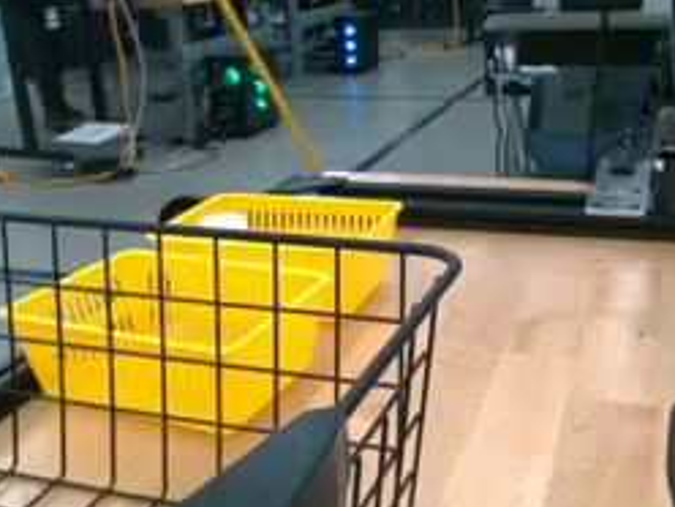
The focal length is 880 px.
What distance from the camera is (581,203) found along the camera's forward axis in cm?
79.5

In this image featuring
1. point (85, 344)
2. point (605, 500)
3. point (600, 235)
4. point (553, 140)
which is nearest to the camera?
point (605, 500)

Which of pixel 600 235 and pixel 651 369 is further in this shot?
pixel 600 235

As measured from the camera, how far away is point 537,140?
1.26 metres

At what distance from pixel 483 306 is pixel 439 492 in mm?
225

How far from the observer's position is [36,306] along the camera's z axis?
524mm

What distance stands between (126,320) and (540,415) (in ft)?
0.81

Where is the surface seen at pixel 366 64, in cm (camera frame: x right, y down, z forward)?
(17.8, -108.8, 512.7)

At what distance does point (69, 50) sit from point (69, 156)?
1.955 feet

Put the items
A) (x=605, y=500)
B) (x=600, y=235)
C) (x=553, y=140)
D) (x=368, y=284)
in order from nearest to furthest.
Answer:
(x=605, y=500) → (x=368, y=284) → (x=600, y=235) → (x=553, y=140)

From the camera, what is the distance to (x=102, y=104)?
180.61 inches

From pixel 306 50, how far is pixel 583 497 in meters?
4.92

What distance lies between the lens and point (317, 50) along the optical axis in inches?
203.51

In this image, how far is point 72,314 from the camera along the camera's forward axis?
1.754 ft

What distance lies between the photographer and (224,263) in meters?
0.57

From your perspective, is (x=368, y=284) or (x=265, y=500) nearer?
(x=265, y=500)

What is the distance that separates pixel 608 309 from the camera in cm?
60.3

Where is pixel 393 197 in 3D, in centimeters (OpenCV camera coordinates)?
(5.7, -5.5, 87.2)

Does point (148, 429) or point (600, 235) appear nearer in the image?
point (148, 429)

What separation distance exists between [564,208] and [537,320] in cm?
21.4

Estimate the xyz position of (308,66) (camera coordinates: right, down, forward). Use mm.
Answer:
(-150, -1069, 5143)

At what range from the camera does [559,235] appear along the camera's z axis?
76.2cm

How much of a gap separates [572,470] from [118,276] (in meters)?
0.30
